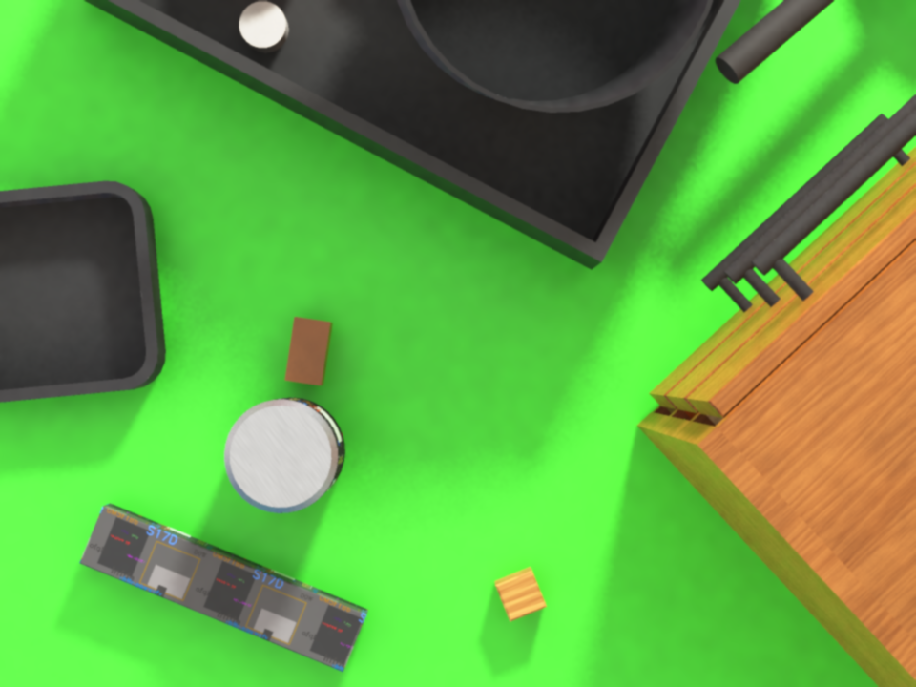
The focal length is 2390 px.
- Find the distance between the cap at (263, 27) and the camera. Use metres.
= 1.63
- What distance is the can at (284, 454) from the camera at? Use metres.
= 1.55
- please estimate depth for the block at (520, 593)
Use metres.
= 1.63
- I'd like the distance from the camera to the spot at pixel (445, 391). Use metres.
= 1.66
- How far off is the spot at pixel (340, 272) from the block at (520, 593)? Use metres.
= 0.25
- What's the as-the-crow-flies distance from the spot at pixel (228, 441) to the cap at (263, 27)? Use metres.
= 0.29
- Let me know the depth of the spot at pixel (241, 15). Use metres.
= 1.63
